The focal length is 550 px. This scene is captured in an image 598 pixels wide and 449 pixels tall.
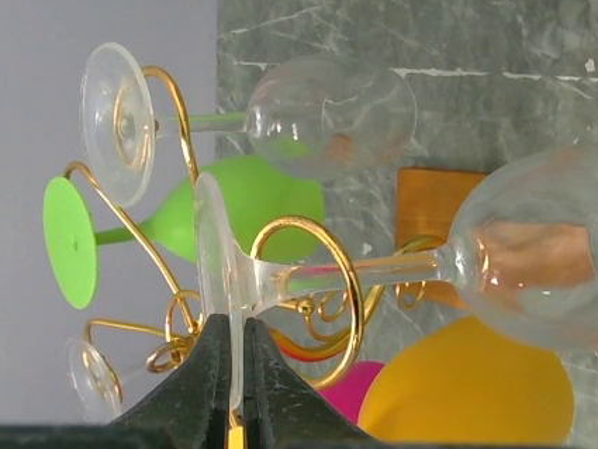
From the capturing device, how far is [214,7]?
705 millimetres

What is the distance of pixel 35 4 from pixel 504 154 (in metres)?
0.476

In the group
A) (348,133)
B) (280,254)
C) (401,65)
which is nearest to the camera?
(348,133)

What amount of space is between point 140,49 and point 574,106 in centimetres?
46.1

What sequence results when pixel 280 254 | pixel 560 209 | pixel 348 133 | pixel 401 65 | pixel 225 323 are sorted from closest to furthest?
pixel 225 323
pixel 560 209
pixel 348 133
pixel 280 254
pixel 401 65

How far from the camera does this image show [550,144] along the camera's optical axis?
44.7 cm

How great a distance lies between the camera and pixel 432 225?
0.508m

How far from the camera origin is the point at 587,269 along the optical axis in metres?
0.164

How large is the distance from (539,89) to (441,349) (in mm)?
269

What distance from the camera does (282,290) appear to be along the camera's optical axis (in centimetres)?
16.3

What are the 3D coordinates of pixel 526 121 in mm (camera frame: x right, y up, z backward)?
(178, 80, -457)

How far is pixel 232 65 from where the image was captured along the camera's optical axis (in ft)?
2.298

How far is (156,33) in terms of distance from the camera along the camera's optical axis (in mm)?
657

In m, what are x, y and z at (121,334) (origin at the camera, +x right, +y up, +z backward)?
(-0.239, -0.148, -0.716)

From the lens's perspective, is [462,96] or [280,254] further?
[462,96]

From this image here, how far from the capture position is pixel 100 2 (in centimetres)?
60.2

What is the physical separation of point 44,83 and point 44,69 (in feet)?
0.048

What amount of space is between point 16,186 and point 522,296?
0.558 m

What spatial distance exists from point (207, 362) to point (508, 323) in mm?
112

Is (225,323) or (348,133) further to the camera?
(348,133)

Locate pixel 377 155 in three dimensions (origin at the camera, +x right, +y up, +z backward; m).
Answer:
(0.045, 0.040, -0.330)

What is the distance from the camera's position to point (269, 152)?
0.298 metres

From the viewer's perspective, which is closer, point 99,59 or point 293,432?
point 293,432
